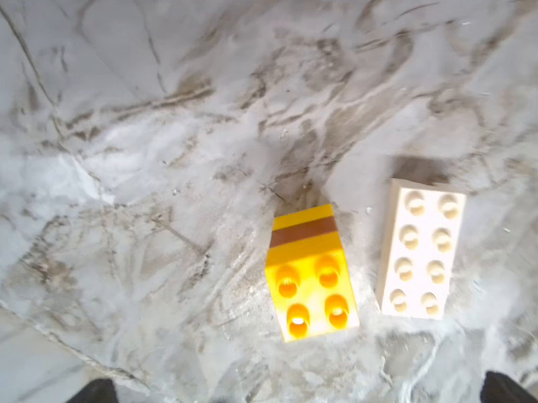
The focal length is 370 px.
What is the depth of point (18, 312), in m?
0.215
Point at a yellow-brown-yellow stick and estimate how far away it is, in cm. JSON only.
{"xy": [313, 272], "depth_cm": 14.5}
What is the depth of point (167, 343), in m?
0.219
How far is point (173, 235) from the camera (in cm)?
20.3
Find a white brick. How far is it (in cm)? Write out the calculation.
Position in the image: (422, 249)
Endpoints: (413, 318), (429, 186)
Span in the image = √((429 - 413)² + (318 - 186)²) = 133 px
Actual span ≈ 6.5 cm
Distance = focal length × actual span / span in the image = 370 × 6.5 / 133 = 18.1 cm
